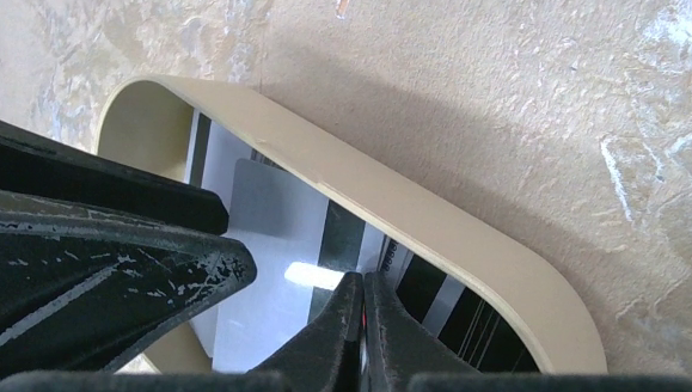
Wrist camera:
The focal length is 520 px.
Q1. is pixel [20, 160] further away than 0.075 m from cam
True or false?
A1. true

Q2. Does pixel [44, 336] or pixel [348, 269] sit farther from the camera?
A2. pixel [348, 269]

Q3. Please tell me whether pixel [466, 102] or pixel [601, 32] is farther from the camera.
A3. pixel [466, 102]

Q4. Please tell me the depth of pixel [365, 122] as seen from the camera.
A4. 0.173 m

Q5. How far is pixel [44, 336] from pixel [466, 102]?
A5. 0.125 m

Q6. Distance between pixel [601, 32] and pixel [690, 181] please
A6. 0.041 m

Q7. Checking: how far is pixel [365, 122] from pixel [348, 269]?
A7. 0.050 m

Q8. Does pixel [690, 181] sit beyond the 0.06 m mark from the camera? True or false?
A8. true

